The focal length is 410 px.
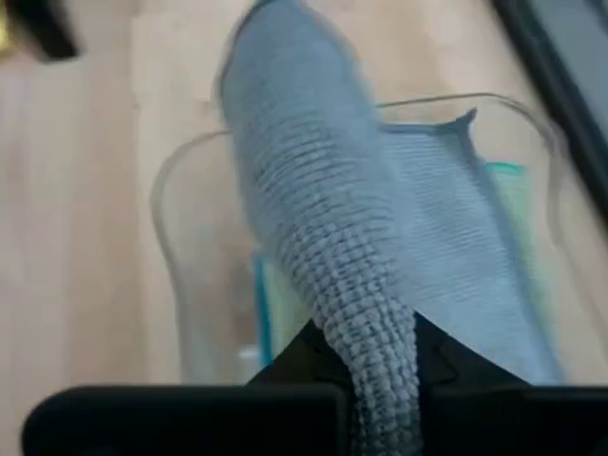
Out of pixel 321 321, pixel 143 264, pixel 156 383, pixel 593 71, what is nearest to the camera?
pixel 321 321

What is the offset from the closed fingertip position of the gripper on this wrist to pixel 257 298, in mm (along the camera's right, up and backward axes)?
(-41, -23, -139)

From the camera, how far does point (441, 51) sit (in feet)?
1.077

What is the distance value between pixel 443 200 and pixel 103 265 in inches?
8.37

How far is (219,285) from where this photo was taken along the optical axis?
0.252 meters

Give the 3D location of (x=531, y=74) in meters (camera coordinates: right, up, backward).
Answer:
(0.179, 0.121, -0.316)

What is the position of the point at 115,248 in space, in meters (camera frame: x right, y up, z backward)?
(-0.119, -0.013, -0.261)

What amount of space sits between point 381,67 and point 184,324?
24.0cm

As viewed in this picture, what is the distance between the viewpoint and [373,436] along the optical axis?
6.3 centimetres

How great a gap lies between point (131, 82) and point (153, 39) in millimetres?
45

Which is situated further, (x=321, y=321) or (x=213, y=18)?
(x=213, y=18)

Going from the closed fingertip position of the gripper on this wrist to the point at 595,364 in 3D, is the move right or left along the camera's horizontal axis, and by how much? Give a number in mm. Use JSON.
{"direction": "right", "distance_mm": 159}

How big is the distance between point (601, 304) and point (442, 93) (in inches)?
7.18

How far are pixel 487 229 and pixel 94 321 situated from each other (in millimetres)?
241

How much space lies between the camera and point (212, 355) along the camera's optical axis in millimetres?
236

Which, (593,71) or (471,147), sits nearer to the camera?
(471,147)

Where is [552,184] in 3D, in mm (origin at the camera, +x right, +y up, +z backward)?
(175, 31, -280)

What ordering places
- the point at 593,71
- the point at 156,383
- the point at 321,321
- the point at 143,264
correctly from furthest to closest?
the point at 593,71 > the point at 143,264 > the point at 156,383 > the point at 321,321

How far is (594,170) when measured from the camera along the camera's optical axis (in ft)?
0.900

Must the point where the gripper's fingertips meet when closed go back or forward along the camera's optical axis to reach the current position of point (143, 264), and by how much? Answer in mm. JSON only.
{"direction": "forward", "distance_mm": 149}

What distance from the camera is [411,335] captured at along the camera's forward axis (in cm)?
7.3

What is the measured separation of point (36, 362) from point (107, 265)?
0.215 feet

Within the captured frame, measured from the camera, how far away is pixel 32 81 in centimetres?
31.3

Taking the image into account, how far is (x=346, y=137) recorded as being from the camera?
0.297 ft

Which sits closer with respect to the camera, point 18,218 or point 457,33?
point 18,218

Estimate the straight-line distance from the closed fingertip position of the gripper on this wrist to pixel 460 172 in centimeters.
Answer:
17.8

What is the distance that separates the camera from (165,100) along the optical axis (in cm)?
30.7
